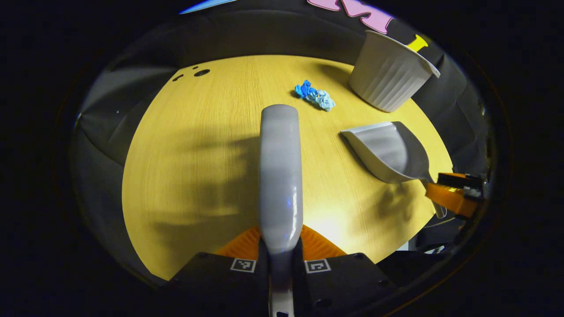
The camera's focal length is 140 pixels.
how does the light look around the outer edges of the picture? very dark, almost black
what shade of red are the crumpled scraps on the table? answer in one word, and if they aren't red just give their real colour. blue
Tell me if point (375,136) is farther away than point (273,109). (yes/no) yes
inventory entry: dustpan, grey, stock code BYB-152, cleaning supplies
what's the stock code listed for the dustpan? it's BYB-152
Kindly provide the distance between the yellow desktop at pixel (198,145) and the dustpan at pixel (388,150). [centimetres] about 35.5 cm
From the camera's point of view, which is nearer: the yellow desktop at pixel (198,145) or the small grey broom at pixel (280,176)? the small grey broom
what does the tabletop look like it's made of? it looks like wood or a wood-grain laminate.
